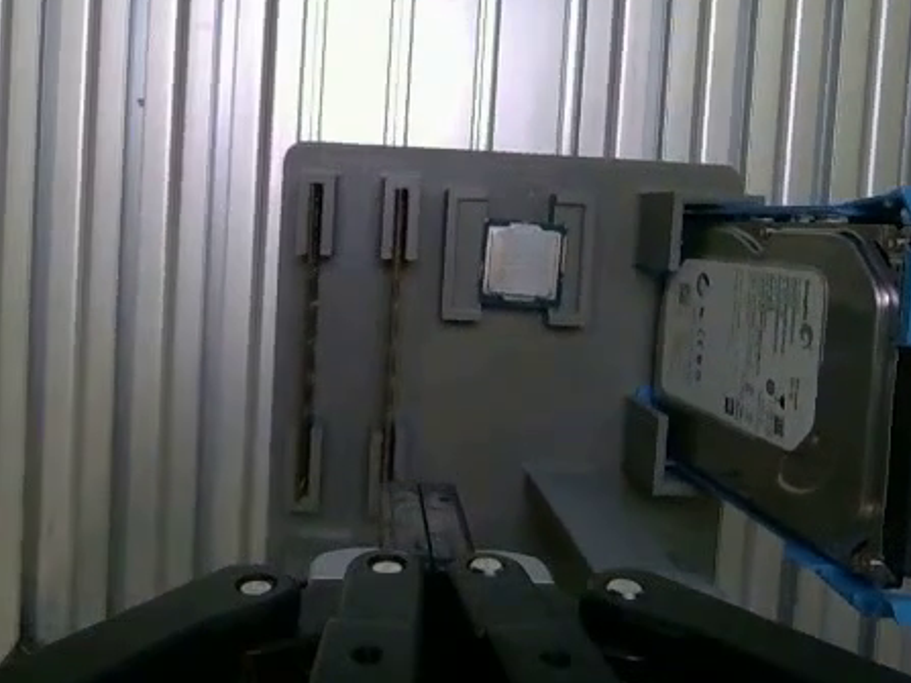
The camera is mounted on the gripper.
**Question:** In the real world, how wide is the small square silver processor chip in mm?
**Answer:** 34 mm

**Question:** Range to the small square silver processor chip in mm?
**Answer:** 350 mm

